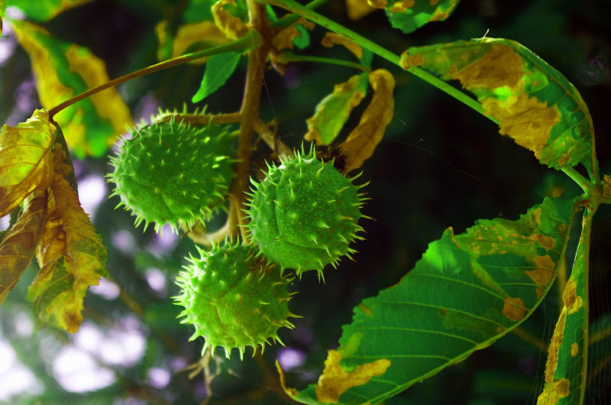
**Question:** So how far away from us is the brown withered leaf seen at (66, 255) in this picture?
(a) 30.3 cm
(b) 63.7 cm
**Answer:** (a)

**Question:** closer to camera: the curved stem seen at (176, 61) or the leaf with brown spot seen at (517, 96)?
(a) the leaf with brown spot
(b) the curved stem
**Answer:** (a)

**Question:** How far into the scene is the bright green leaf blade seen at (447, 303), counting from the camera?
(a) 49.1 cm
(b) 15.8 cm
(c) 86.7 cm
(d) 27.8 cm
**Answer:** (d)

